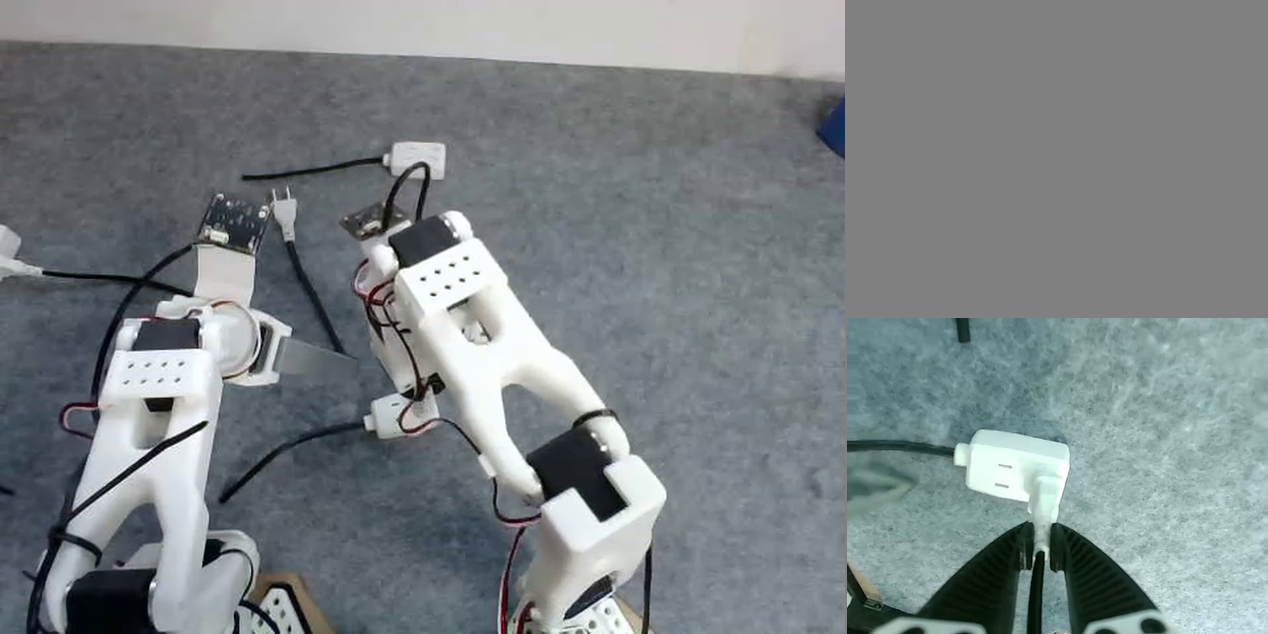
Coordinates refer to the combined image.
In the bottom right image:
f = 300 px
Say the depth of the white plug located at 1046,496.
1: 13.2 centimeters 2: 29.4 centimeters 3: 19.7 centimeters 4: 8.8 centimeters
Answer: 1
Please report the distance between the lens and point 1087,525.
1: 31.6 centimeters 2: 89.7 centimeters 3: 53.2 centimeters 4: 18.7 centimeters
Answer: 4
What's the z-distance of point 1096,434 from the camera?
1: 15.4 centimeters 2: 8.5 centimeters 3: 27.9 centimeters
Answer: 1
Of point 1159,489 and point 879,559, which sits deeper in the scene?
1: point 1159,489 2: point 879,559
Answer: 2
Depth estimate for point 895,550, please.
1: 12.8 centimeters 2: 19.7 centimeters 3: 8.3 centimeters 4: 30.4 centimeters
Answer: 2
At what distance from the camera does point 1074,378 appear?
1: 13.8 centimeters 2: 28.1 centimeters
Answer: 1
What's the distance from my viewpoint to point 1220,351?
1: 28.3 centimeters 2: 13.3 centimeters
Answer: 2
